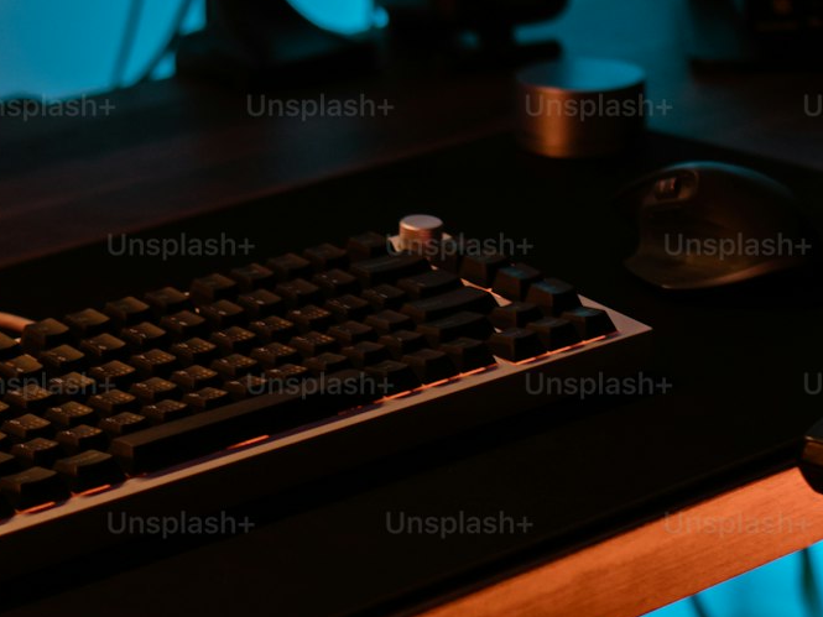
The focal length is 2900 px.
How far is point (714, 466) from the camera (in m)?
1.294
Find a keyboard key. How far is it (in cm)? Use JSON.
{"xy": [220, 429], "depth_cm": 126.5}
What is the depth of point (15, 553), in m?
1.214
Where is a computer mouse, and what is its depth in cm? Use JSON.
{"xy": [715, 226], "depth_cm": 145.7}
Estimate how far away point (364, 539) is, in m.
1.244
